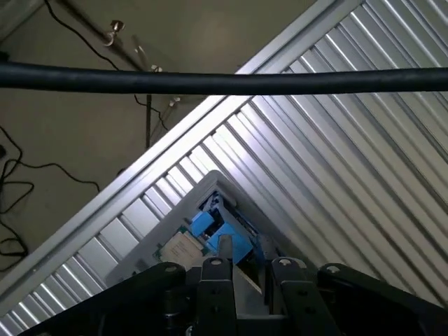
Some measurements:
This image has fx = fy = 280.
[INFO] point <24, 111> compared to point <102, 300>, nearer: point <102, 300>
[INFO] the floor at <62, 126> or point <102, 223> farther away: the floor at <62, 126>
[INFO] point <258, 18> z distance from camera: 119.4 centimetres
